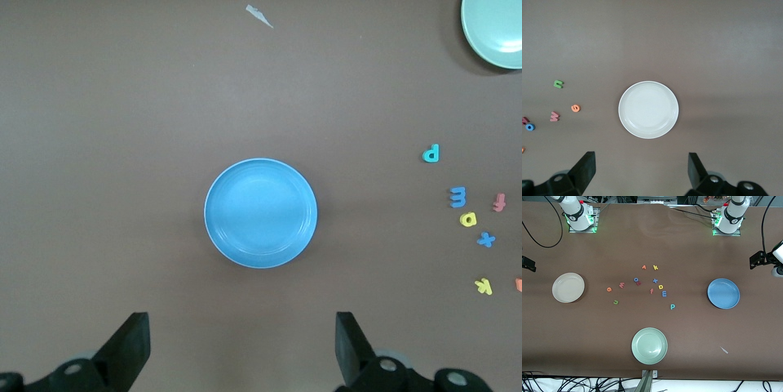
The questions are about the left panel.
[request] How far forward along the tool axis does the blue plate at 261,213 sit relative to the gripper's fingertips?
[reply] The blue plate at 261,213 is 0.411 m ahead.
